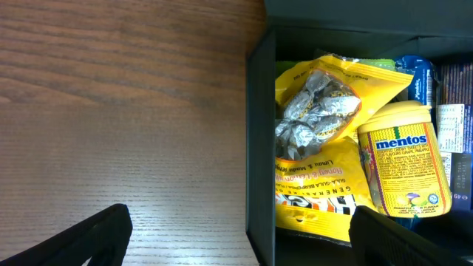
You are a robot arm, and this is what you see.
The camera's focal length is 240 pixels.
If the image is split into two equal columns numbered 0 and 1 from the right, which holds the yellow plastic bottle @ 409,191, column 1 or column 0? column 0
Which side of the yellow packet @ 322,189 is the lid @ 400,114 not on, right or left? left
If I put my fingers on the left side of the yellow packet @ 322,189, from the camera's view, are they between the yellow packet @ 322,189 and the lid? no
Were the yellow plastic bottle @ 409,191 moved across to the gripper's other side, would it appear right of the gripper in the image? no
